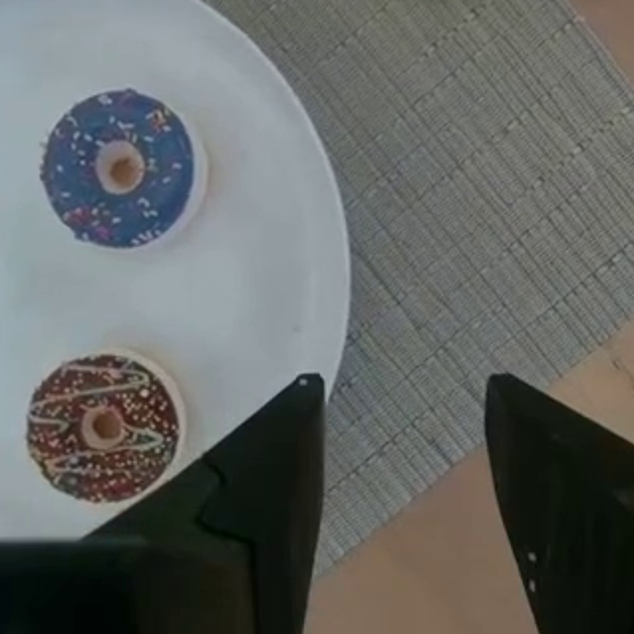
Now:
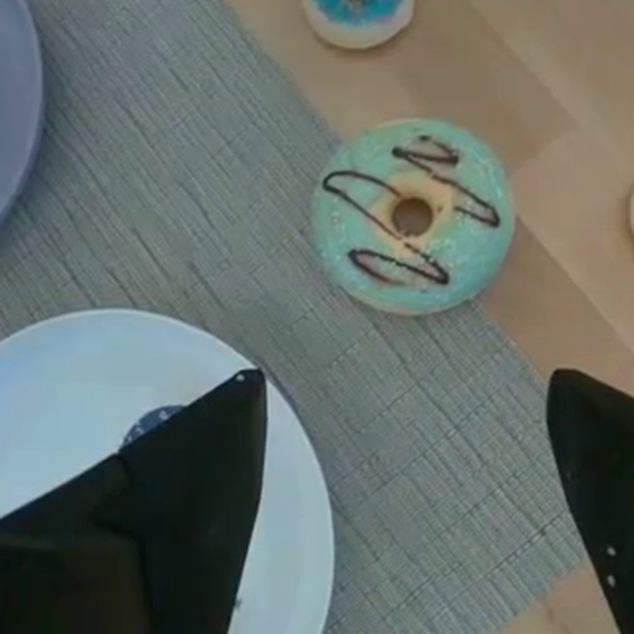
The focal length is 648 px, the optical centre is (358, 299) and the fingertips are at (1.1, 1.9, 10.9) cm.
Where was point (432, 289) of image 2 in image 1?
out of view
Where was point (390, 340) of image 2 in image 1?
[415, 15]
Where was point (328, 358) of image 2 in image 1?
[329, 43]
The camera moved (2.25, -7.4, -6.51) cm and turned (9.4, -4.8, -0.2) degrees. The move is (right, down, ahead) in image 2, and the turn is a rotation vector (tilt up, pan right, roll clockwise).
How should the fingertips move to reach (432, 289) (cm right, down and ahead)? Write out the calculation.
In image 1: out of view, so can't triangulate
Estimated depth ≈ 25.4 cm
Right of the camera = (x − centre x) × depth ÷ focal length = (432 − 358) × 25.4 ÷ 648 = 2.9 cm
Down from the camera = (y − centre y) × depth ÷ focal length = (289 − 299) × 25.4 ÷ 648 = -0.4 cm
Offset = (right, down, depth) − fingertips = (2.9, -0.4, 25.4) − (1.1, 1.9, 10.9) = (1.8, -2.3, 14.5) cm
Between the fingers? no
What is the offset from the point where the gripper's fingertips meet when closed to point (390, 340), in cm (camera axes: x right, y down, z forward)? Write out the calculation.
In image 1: (415, 15)
Lens distortion: small
Corrected for the turn = (415, 15) rotated by (-9.4, 4.8, 0.2) degrees = (466, 132)
Parallax in y = 132 − 340 = -208 px
Pixels from centre = 132 − 299 = -167 px
Depth = (focal length × move down − pixels from centre × move ahead) ÷ parallax = (648 × (-7.4) − (-167) × (-6.51)) ÷ (-208) = (-4795.2 − 1087.17) ÷ (-208) = -5882.37 ÷ (-208) = 28.3 cm
Right of the camera = (x − centre x) × depth ÷ focal length = (390 − 358) × 28.3 ÷ 648 = 1.4 cm
Down from the camera = (y − centre y) × depth ÷ focal length = (340 − 299) × 28.3 ÷ 648 = 1.8 cm
Offset = (right, down, depth) − fingertips = (1.4, 1.8, 28.3) − (1.1, 1.9, 10.9) = (0.3, -0.1, 17.4) cm
Between the fingers? no
